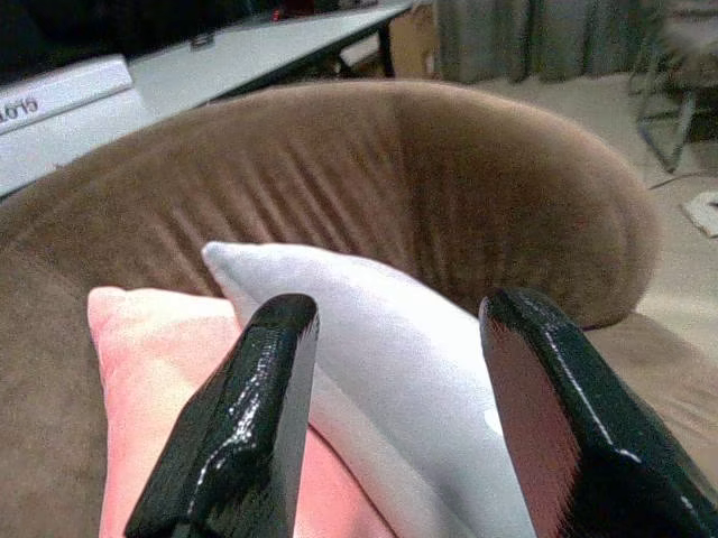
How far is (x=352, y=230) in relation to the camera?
1.928 ft

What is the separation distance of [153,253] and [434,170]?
35.0cm

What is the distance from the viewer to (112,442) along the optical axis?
0.358 m

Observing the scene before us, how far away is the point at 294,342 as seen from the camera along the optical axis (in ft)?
0.246

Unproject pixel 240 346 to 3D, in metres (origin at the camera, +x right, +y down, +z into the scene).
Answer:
(-0.020, 0.012, 0.074)

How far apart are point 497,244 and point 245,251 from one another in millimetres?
356

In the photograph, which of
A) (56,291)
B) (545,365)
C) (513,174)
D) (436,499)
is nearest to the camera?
(545,365)

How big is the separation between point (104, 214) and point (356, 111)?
32.4 cm

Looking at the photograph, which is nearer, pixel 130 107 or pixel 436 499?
pixel 436 499

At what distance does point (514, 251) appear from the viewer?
58.2cm

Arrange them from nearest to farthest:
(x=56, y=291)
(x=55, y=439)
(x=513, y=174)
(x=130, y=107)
(x=55, y=439)
(x=56, y=291)
(x=513, y=174)
(x=130, y=107)

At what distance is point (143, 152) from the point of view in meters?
0.527

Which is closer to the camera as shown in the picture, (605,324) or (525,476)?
(525,476)

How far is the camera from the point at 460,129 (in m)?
0.575

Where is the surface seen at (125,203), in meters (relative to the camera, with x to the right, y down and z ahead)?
(-0.257, -0.072, 0.492)

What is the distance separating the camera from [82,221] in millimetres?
470

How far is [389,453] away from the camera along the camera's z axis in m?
0.247

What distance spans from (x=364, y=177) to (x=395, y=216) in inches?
2.57

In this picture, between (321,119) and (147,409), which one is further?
(321,119)

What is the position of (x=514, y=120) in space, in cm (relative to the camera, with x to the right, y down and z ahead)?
(18.6, -18.4, 56.0)

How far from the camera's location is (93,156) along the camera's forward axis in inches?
20.67

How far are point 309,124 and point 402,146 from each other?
12.2 cm

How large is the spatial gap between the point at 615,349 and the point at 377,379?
1.407 ft
